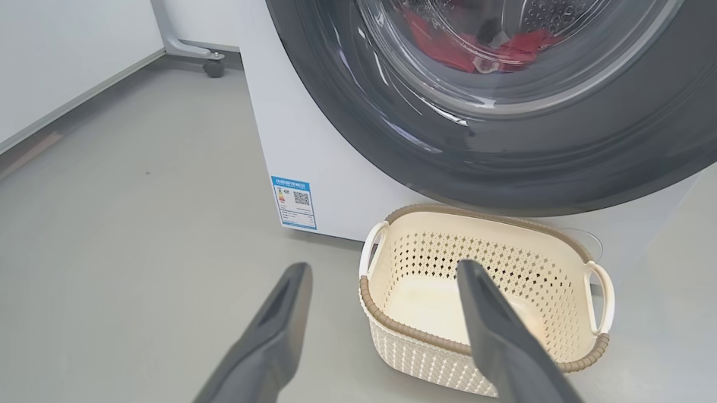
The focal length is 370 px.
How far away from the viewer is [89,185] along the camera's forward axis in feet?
2.59

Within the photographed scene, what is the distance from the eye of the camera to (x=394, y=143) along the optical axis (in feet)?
1.42

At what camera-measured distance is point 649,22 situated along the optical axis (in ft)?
1.14

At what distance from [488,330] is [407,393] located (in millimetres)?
447

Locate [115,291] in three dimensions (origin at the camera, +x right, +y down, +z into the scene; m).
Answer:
(-0.382, 0.142, 0.589)

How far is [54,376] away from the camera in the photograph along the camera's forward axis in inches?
18.93

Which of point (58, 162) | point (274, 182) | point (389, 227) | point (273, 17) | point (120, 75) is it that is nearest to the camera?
point (273, 17)

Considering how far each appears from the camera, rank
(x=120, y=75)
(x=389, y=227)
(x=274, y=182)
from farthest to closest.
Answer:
1. (x=120, y=75)
2. (x=274, y=182)
3. (x=389, y=227)

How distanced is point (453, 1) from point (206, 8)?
2.962 feet

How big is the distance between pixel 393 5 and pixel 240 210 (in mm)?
470

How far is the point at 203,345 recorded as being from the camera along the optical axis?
0.52m

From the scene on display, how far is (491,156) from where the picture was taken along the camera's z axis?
1.329 ft

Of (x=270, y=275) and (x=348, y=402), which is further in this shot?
(x=270, y=275)

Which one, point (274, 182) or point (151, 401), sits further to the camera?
point (274, 182)

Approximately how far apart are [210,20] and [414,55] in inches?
35.60

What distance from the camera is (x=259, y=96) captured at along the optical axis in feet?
1.70

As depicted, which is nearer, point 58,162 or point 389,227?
point 389,227

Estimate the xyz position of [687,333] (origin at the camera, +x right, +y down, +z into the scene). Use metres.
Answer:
(0.514, 0.205, 0.523)

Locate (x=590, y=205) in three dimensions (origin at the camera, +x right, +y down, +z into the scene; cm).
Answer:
(22.2, 0.3, 34.3)

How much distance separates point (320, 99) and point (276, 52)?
0.280ft

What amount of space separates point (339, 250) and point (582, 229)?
38.3cm

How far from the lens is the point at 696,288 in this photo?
59.0 centimetres

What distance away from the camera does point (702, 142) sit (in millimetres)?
284
